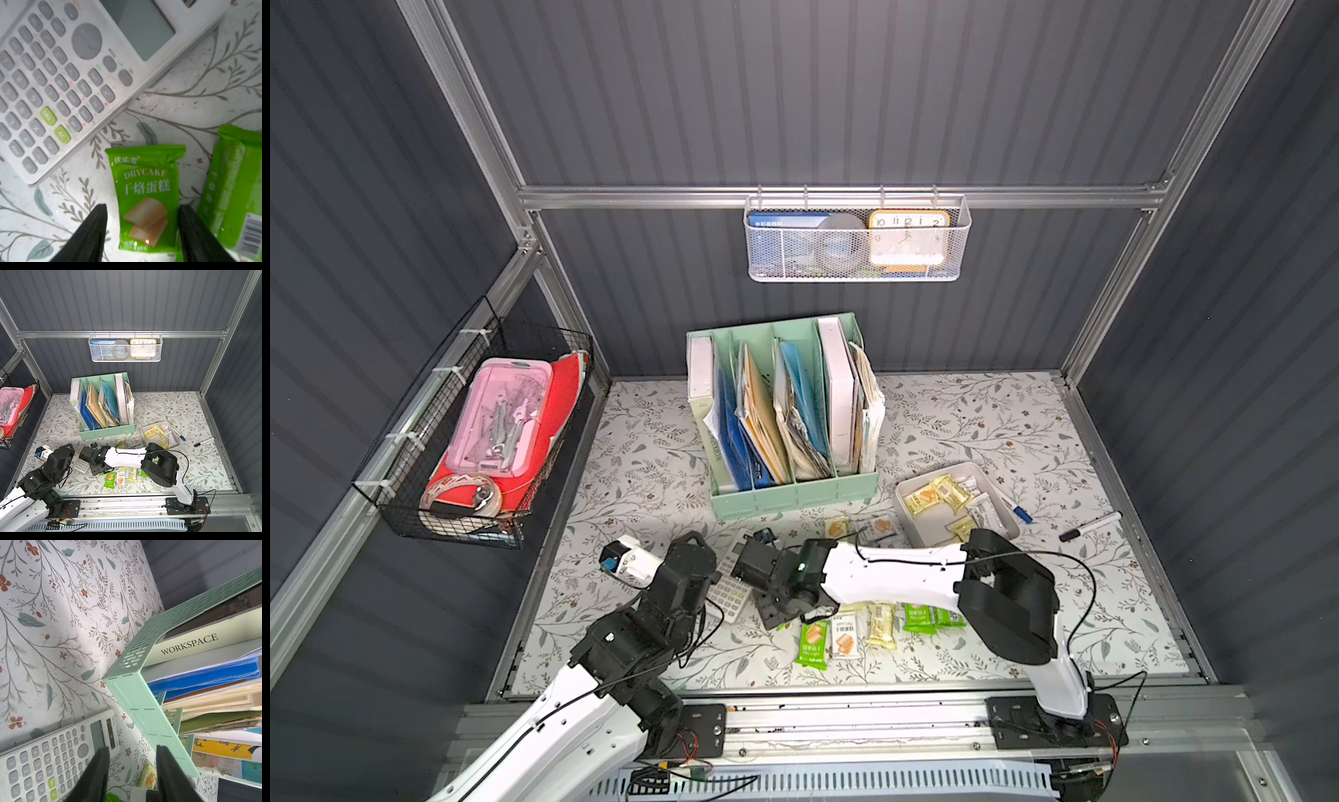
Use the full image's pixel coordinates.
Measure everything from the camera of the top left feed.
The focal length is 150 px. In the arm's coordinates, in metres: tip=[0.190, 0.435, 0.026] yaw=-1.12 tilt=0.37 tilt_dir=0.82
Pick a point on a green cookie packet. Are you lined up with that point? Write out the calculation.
Green cookie packet: at (146, 192)
Spot straight below the gripper: (144, 212)
Gap right in the image ≈ 0.002 m
Gap up in the image ≈ 0.013 m
Image right, in the arm's axes = (cos(yaw), sin(yaw)) = (cos(-1.12), sin(-1.12)) = (0.436, -0.900)
Image up, in the arm's axes = (-sin(yaw), cos(yaw)) = (0.900, 0.436)
Move = gap right * image right + gap up * image up = 0.002 * (0.436, -0.900) + 0.013 * (0.900, 0.436) = (0.013, 0.004) m
New position = tip + move = (0.190, 0.435) + (0.013, 0.004) = (0.203, 0.439) m
Length of the move = sqrt(0.013^2 + 0.004^2) = 0.014 m
Lined up (within 0.02 m)? 0.014 < 0.02, so yes
